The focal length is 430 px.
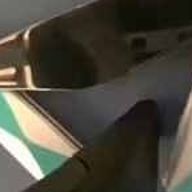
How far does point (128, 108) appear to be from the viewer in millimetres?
111

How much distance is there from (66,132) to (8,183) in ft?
0.078

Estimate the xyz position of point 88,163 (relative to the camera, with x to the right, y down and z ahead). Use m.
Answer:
(-0.001, 0.011, 0.076)

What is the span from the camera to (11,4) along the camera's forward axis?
0.106m

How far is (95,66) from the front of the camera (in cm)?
10.3

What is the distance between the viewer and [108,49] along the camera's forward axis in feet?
0.332

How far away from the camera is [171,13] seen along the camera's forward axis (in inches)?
3.77

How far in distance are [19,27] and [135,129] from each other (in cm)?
4.0

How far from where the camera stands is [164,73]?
105 millimetres

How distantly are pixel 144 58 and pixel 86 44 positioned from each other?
0.014m

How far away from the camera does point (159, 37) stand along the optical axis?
0.099m

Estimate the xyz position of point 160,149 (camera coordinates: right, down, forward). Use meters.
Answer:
(0.017, 0.014, 0.112)

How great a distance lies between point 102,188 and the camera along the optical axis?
6.8 centimetres

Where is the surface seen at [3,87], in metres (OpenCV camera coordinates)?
(-0.021, -0.002, 0.108)

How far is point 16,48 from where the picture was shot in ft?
0.343

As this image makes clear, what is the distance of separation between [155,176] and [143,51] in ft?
0.094
